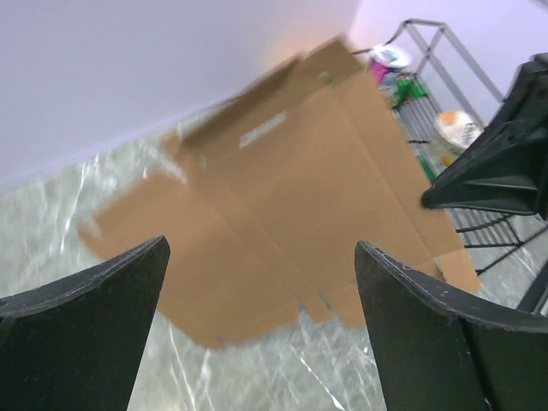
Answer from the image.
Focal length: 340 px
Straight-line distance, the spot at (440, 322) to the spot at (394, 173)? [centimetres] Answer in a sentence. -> The segment joining the spot at (440, 322) and the spot at (394, 173) has a length of 21.8cm.
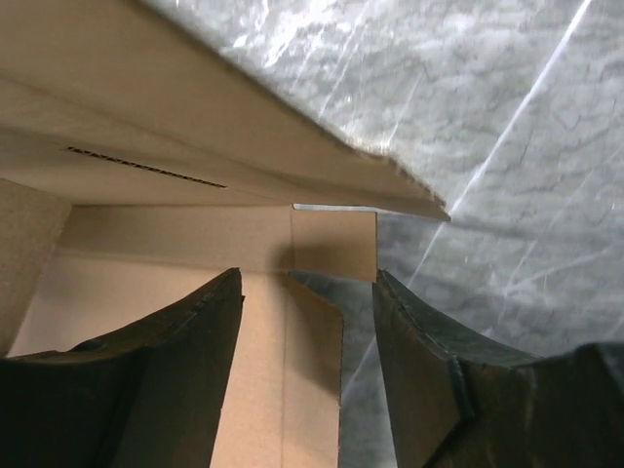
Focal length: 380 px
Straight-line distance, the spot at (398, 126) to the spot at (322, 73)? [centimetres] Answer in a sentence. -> The segment joining the spot at (398, 126) and the spot at (322, 73) has a length of 4.4cm.
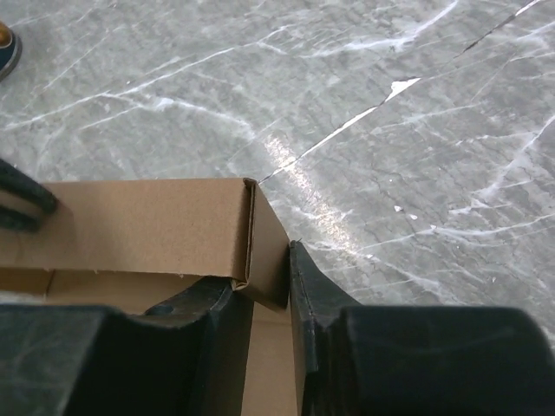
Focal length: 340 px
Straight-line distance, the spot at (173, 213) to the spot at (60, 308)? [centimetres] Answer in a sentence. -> The segment joining the spot at (173, 213) and the spot at (60, 308) has a length of 6.4cm.
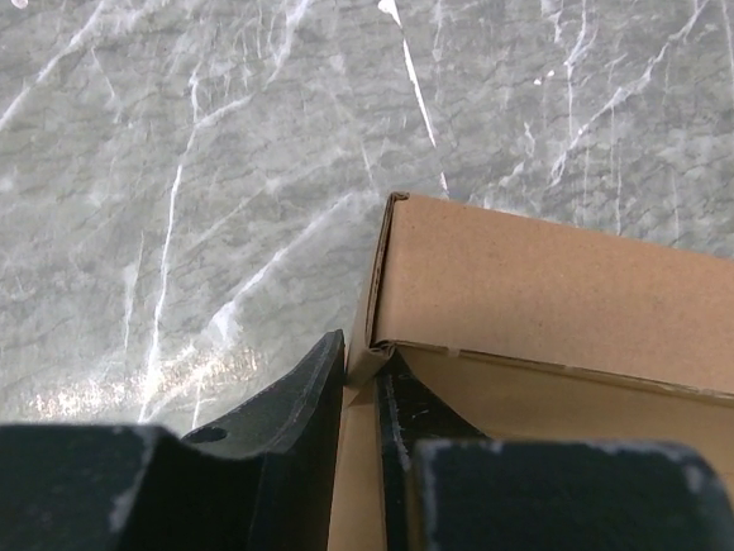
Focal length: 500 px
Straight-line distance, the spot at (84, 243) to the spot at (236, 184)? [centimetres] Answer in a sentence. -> The segment joining the spot at (84, 243) and the spot at (236, 184) has a length of 6.8cm.
